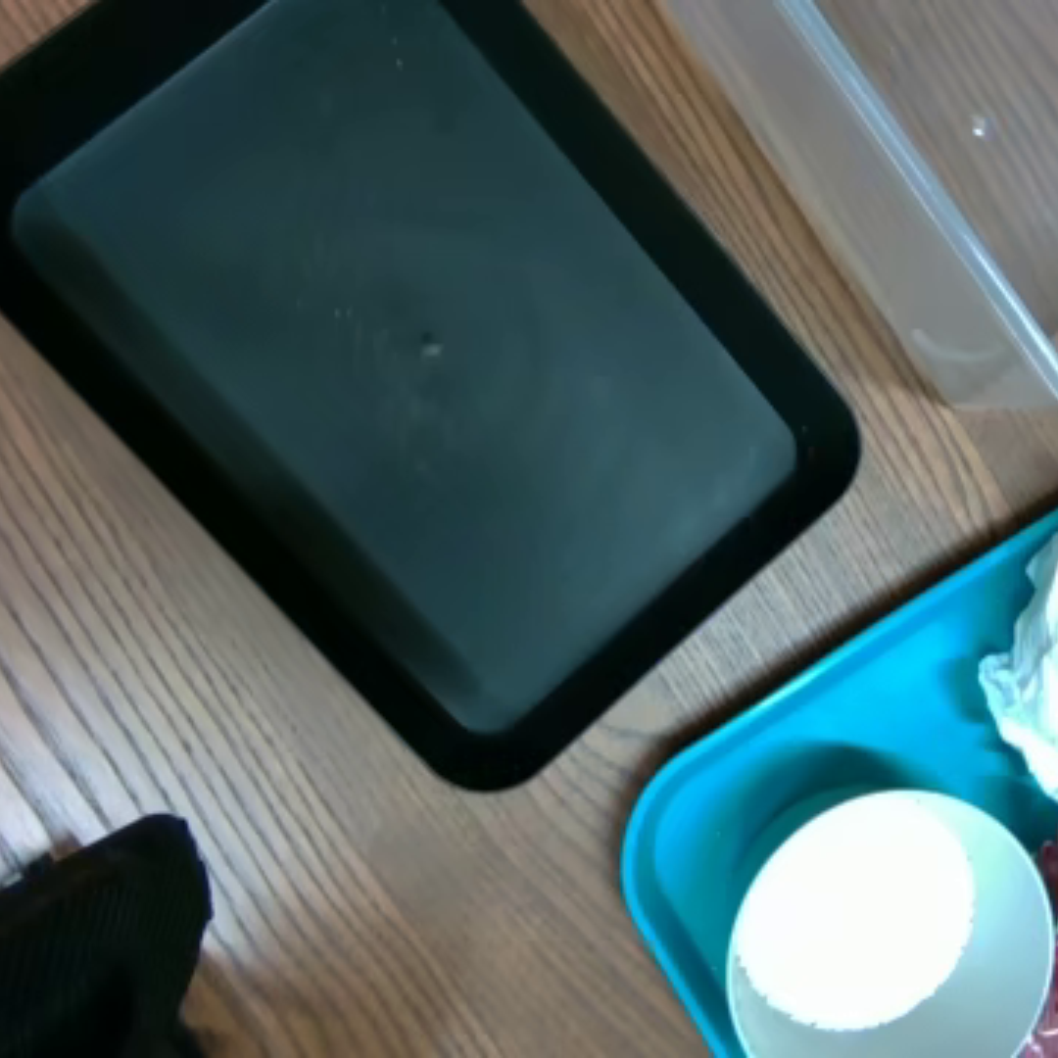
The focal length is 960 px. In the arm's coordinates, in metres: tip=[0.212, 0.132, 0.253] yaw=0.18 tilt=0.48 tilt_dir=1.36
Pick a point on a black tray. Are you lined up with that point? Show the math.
Black tray: at (307, 210)
Where the gripper would land: (521, 610)
Gap right in the picture ~ -0.076 m
Gap up in the picture ~ 0.142 m
Picture right, in the arm's axes = (cos(yaw), sin(yaw)) = (cos(0.18), sin(0.18)) = (0.984, 0.179)
Picture up, in the arm's axes = (-sin(yaw), cos(yaw)) = (-0.179, 0.984)
Move = gap right * picture right + gap up * picture up = -0.076 * (0.984, 0.179) + 0.142 * (-0.179, 0.984) = (-0.100, 0.126) m
Target = tip + move = (0.212, 0.132) + (-0.100, 0.126) = (0.112, 0.258) m
Distance to move = sqrt((-0.100)**2 + 0.126**2) = 0.161 m
Lined up (within 0.02 m)? 0.161 >= 0.02, so no
